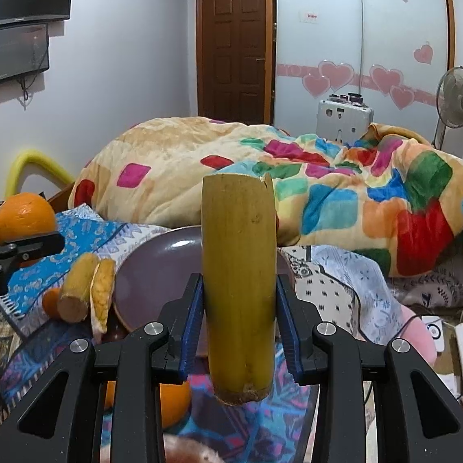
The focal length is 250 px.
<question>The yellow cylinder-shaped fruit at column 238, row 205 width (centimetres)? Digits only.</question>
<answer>3.0</answer>
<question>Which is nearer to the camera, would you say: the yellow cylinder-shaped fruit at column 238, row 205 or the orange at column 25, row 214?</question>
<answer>yellow cylinder-shaped fruit</answer>
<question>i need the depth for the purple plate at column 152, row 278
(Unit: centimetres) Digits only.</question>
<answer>27.4</answer>
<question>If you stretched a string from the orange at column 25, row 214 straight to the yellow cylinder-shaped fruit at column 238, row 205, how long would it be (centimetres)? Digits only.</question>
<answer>16.5</answer>
